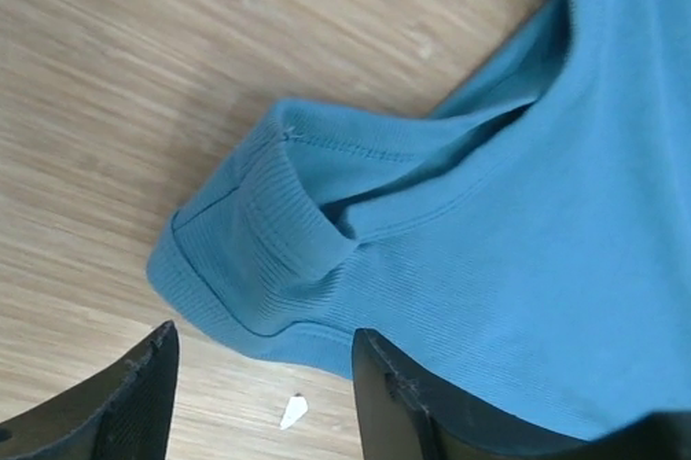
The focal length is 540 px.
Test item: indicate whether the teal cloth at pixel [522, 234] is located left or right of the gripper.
right

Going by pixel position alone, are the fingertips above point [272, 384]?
yes

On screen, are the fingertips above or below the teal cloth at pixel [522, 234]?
below

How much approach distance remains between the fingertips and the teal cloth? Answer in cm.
8.8 centimetres

